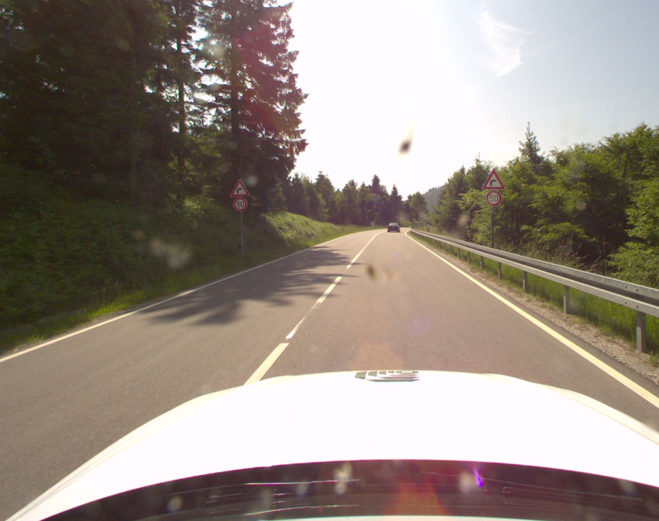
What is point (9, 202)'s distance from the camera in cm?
1465

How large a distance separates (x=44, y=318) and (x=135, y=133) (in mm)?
8662

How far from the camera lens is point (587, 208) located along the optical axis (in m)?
17.4

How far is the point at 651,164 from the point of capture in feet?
50.2

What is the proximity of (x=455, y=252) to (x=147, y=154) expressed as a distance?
49.2ft

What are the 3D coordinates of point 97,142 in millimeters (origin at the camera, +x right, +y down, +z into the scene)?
(-8639, -4508, 15867)

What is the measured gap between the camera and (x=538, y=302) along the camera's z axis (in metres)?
6.92

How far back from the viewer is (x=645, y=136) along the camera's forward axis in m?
16.5

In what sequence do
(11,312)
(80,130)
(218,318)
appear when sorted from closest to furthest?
1. (218,318)
2. (11,312)
3. (80,130)

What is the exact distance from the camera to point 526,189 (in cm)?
2084

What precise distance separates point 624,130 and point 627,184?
349 centimetres

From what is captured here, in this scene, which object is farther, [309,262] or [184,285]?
[309,262]

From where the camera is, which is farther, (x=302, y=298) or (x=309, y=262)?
(x=309, y=262)

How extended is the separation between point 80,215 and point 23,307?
16.2 ft

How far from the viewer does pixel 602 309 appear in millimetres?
5561

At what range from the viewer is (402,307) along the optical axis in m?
6.80

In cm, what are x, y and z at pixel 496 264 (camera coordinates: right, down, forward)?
(506, 11, 1124)

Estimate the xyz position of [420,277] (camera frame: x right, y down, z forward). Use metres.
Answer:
(2.48, 0.44, 10.26)

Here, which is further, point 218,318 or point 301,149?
point 301,149

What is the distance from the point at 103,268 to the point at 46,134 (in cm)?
976

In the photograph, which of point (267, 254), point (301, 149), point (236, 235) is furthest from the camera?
point (301, 149)

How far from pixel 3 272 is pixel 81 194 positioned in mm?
9086

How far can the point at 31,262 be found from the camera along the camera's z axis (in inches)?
441
